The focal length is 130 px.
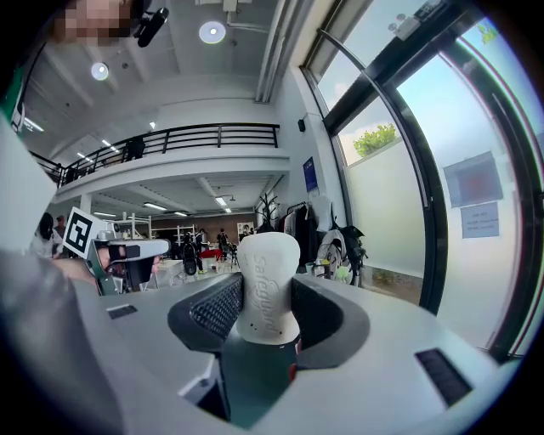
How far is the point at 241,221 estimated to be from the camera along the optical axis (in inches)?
230.75

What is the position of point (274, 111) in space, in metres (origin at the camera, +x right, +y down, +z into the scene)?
(0.149, -2.835, 3.021)

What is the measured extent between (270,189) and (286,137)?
1.77 metres

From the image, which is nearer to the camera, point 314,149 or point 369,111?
point 369,111

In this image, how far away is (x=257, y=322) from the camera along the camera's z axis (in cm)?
9.5

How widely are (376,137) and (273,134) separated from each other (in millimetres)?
2387

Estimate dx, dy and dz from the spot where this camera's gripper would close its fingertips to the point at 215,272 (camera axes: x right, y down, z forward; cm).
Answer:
(-188.6, 205.4, 400.4)

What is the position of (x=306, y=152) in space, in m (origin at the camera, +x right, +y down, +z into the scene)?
(0.586, -0.946, 1.841)

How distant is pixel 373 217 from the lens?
1.18 meters

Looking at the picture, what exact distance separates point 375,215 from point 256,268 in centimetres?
158.7

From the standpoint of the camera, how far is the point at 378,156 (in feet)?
3.40

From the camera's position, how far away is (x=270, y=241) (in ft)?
0.34

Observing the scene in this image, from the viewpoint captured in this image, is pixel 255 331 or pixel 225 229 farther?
pixel 225 229

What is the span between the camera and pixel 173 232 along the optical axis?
534.5 cm

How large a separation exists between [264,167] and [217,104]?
92.13 inches

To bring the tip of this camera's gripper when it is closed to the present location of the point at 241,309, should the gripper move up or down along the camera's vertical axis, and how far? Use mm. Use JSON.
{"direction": "down", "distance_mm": 36}

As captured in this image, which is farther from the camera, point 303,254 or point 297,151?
point 297,151

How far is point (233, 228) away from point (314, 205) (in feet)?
15.91

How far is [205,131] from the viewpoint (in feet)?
8.13

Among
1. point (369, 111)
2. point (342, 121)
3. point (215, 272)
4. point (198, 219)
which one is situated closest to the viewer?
point (369, 111)

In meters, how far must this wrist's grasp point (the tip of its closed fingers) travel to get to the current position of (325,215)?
1.33

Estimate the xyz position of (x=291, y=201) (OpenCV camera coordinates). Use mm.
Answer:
(463, -236, 2617)

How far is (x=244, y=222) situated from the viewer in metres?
5.87

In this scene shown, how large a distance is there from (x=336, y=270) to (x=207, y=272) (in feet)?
14.62

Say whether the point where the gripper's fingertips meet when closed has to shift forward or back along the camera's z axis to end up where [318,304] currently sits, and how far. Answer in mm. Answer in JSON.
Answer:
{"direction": "back", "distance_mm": 35}

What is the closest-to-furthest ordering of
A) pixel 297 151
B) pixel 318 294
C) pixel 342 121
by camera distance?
pixel 318 294 → pixel 342 121 → pixel 297 151

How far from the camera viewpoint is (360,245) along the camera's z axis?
1.10 meters
